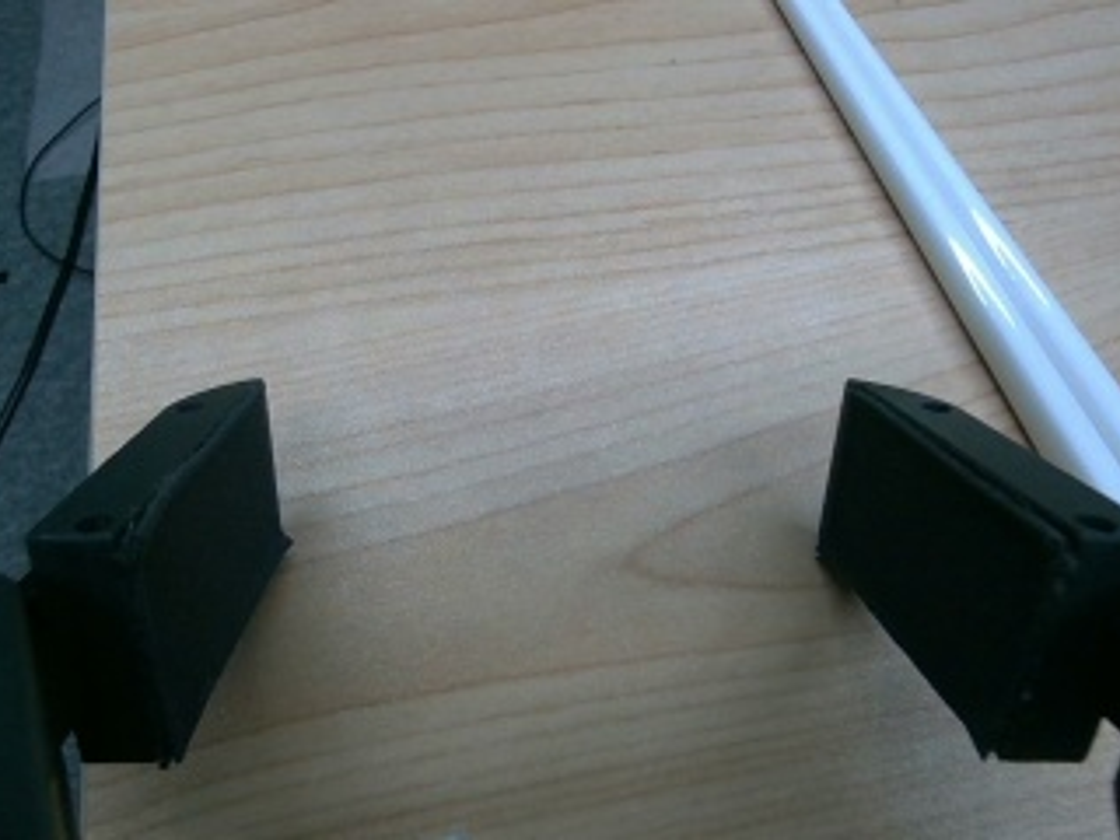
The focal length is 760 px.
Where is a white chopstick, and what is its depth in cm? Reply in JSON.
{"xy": [1083, 421], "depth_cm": 10.9}
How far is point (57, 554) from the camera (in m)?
0.061
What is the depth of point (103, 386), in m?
0.117
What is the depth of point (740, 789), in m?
0.093
